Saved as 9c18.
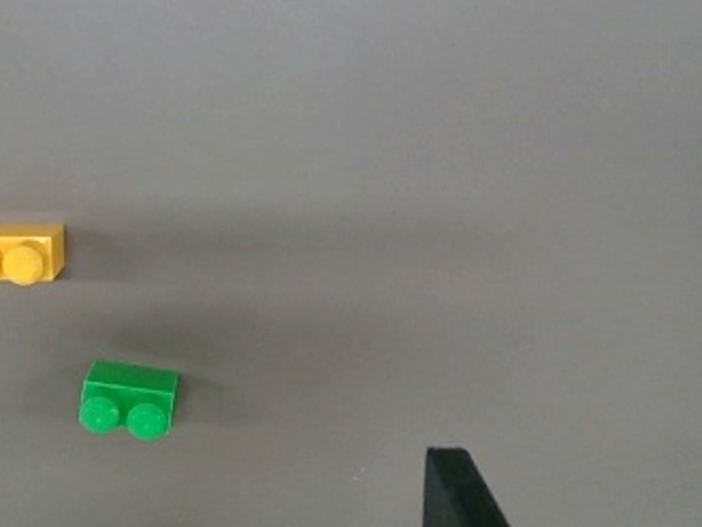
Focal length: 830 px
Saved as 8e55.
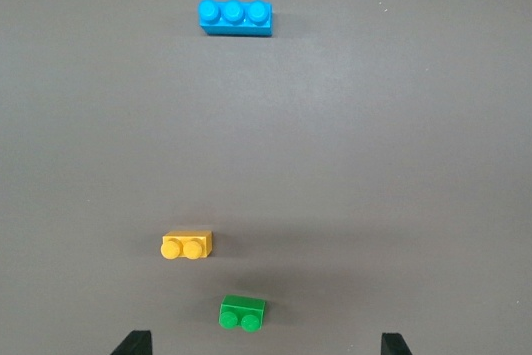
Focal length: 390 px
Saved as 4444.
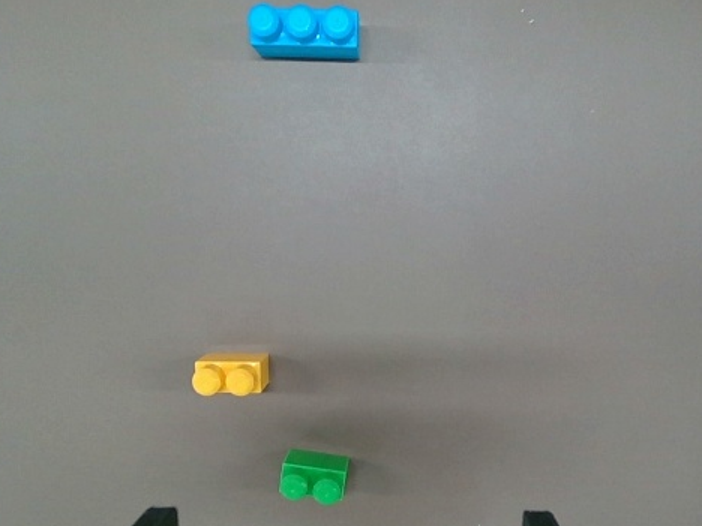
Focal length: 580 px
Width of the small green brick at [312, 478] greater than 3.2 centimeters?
Yes.

